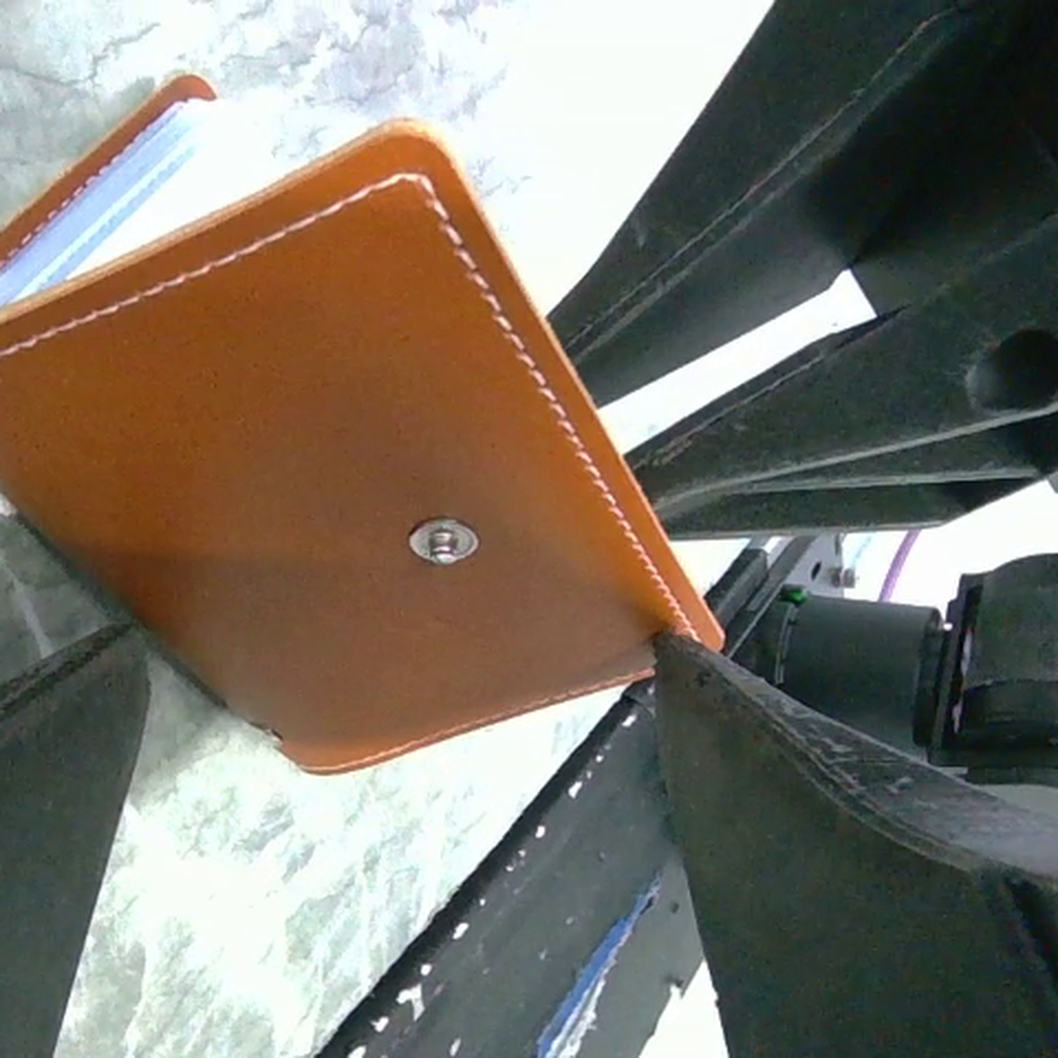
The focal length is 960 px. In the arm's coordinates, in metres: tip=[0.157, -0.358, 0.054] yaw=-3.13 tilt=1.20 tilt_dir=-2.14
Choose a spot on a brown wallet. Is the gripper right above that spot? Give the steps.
Brown wallet: at (278, 419)
Spot straight below the gripper: (397, 646)
Offset right in the image ≈ -0.038 m
Offset up in the image ≈ 0.030 m
Image right, in the arm's axes = (cos(yaw), sin(yaw)) = (cos(-3.13), sin(-3.13)) = (-1.000, -0.012)
Image up, in the arm's axes = (-sin(yaw), cos(yaw)) = (0.012, -1.000)
Move = offset right * image right + offset up * image up = -0.038 * (-1.000, -0.012) + 0.030 * (0.012, -1.000) = (0.038, -0.030) m
Goal = tip + move = (0.157, -0.358) + (0.038, -0.030) = (0.195, -0.388) m
Length of the move = sqrt(0.038^2 + (-0.030)^2) = 0.048 m
Lined up (within 0.02 m)? 0.048 >= 0.02, so no
